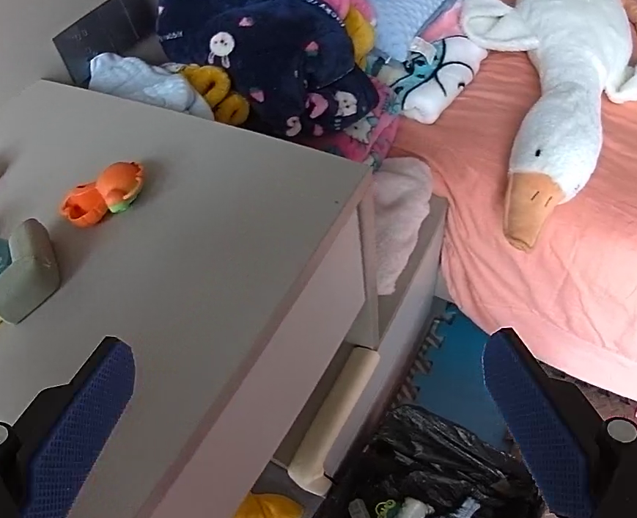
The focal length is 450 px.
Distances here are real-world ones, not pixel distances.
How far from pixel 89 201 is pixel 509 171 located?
561 millimetres

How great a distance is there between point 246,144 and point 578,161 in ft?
1.585

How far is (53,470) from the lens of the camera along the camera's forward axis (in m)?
0.069

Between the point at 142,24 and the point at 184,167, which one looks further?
the point at 142,24

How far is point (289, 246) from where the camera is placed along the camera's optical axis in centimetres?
28.9

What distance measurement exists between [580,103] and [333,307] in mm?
534

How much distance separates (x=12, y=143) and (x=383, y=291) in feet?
1.672

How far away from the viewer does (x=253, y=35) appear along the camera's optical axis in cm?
50.0

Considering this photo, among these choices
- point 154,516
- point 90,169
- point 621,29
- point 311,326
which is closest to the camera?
point 154,516

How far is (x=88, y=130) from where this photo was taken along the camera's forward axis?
399 mm

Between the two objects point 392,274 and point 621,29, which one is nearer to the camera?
point 392,274

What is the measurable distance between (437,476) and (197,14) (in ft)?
2.959

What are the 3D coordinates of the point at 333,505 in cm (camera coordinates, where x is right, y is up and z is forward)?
(2.7, -40.3, 65.7)

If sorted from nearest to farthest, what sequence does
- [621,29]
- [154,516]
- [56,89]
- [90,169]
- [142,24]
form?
[154,516] < [90,169] < [56,89] < [142,24] < [621,29]

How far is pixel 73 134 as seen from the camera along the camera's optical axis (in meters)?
0.400

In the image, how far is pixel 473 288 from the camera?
2.625 ft

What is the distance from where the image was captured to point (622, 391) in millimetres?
796

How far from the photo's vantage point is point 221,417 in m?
0.248

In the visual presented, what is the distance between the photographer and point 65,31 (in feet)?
1.628

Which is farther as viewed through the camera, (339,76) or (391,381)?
(391,381)

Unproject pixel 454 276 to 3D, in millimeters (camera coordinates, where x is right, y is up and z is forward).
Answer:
(249, -36, 803)

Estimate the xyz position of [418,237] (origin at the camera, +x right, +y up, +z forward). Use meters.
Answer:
(0.151, 0.031, 0.671)

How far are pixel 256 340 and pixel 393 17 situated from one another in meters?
0.639
